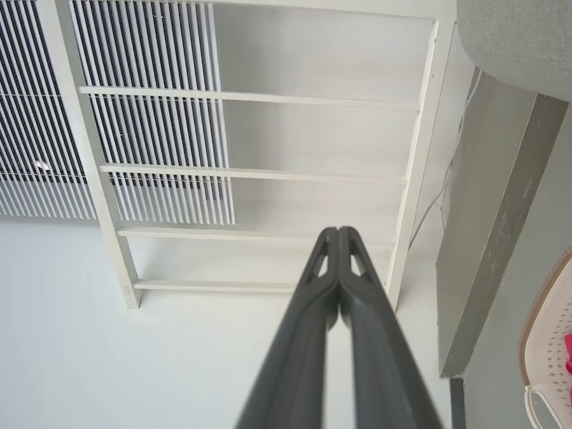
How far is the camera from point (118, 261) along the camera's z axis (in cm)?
104.0

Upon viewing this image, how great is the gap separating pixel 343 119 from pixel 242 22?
40.9cm

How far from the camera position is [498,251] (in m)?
0.719

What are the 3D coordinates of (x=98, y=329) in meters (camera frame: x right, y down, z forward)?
(-0.612, 0.379, 1.108)

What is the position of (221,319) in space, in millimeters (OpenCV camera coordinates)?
(-208, 348, 1082)

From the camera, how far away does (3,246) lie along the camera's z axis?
1240 millimetres

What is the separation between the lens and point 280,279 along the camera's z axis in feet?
3.571

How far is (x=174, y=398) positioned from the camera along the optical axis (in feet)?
3.327

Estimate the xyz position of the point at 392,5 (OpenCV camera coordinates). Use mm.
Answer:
(232, -460, 642)

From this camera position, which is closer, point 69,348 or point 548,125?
point 548,125

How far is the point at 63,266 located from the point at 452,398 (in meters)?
1.406

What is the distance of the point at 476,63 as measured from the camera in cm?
39.0

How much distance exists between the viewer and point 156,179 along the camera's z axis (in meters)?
0.970

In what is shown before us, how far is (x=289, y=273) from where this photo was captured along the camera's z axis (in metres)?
1.093

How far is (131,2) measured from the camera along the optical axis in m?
0.744

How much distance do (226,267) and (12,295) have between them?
0.753 meters

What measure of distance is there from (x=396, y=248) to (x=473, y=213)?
9.46 inches

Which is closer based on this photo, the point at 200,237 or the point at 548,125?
the point at 548,125

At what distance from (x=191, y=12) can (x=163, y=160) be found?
382 mm

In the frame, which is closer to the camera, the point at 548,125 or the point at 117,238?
the point at 548,125

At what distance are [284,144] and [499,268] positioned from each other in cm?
75.1
